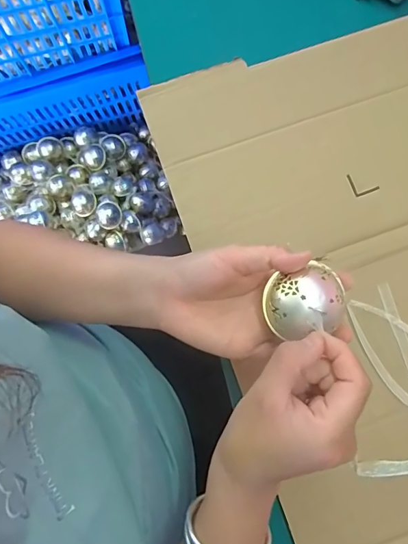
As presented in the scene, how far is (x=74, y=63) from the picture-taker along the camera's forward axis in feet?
3.009

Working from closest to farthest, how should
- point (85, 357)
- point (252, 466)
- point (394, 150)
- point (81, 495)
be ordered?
point (252, 466) < point (81, 495) < point (85, 357) < point (394, 150)

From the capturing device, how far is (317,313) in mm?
272

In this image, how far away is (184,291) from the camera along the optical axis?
30.4 centimetres

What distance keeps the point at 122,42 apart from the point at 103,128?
25.5cm

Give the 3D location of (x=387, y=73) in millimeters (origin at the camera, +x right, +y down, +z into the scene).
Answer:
(210, -228, 444)

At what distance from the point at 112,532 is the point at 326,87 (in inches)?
17.94

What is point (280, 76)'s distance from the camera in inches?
17.72

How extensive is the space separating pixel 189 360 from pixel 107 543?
0.818 ft

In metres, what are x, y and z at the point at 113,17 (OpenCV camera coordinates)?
(-0.182, -0.520, 0.814)

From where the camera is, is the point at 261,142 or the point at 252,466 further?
the point at 261,142

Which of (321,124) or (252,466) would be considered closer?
(252,466)

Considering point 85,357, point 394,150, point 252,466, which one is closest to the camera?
point 252,466

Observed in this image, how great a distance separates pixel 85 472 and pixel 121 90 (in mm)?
906

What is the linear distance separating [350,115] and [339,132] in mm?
25

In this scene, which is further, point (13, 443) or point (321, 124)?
point (321, 124)

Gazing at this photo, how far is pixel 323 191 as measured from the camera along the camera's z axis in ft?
1.390

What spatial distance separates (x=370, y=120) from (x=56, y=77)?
76.2 cm

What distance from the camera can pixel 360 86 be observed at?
1.455 feet

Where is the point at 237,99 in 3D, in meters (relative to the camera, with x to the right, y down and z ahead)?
(0.039, -0.195, 0.449)

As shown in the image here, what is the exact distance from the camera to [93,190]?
3.377 ft

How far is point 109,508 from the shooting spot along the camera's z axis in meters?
0.310

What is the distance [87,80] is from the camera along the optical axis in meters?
0.909
